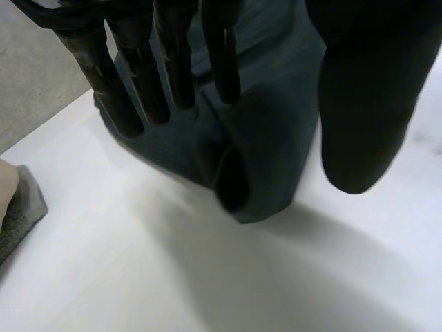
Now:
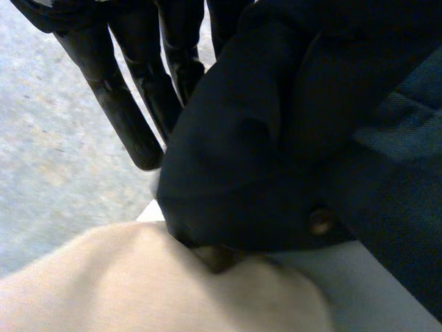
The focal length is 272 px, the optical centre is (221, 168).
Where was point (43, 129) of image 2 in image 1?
out of view
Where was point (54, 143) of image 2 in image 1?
out of view
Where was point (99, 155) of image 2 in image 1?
out of view
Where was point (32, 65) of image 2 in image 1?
out of view
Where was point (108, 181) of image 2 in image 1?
out of view
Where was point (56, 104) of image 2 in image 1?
out of view
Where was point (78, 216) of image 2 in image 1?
out of view
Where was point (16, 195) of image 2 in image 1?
out of view
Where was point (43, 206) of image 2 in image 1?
out of view
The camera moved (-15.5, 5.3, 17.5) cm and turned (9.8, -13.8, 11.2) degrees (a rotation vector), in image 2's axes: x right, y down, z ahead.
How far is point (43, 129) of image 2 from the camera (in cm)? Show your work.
Same point in image 1: out of view, so can't triangulate
Depth by eye ~ 41.9 cm
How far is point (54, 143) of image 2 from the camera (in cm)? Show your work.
Same point in image 1: out of view, so can't triangulate
Depth by eye ~ 42.7 cm
